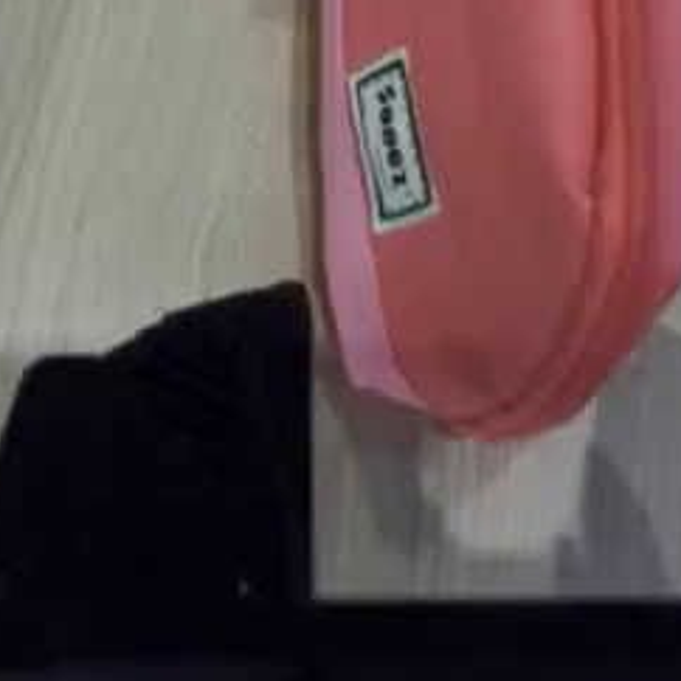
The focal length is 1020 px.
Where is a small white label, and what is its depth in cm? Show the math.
Pixel: (392, 156)
Opposite edges: (374, 64), (407, 224)
Size in pixels = √((407 - 374)² + (224 - 64)²) = 163 px
Physical size ≈ 3.7 cm
Distance = focal length · physical size / size in pixels = 1020 · 3.7 / 163 = 23.2 cm
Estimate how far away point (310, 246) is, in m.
0.26
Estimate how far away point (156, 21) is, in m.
0.27
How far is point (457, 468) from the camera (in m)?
0.25
